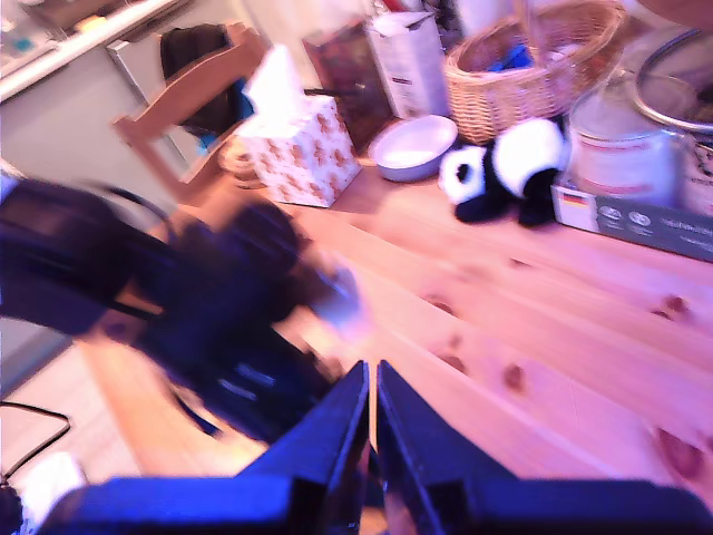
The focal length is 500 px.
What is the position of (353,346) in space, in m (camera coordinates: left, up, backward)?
(0.011, -0.081, -0.538)

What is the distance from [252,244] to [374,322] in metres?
0.315

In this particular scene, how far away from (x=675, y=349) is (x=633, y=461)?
4.17 inches

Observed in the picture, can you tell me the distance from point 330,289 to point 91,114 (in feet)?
6.204

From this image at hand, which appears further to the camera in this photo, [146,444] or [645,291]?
[146,444]

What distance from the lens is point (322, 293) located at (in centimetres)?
28.1

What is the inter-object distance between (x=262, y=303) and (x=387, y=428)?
15.6 cm

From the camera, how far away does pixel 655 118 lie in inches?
16.79

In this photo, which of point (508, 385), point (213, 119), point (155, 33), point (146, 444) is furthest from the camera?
point (155, 33)

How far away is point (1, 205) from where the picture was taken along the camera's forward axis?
0.242 meters

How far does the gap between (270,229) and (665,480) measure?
317mm

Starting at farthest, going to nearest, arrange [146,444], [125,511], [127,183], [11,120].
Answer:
[127,183]
[11,120]
[146,444]
[125,511]

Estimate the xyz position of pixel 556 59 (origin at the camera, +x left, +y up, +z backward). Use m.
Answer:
(-0.215, 0.235, -0.567)

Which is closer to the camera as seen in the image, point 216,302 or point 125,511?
point 125,511

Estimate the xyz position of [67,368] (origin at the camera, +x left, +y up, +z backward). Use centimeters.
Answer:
(115.0, -38.0, -196.4)

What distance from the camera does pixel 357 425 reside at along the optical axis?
0.097m

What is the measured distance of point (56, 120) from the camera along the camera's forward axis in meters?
1.765

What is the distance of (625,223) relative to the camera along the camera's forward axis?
19.37 inches

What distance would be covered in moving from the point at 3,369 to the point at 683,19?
239.3cm

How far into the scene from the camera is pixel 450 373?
47.0 centimetres

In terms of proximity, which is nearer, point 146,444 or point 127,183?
point 146,444

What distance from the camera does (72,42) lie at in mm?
1789

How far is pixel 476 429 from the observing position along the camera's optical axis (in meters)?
0.423
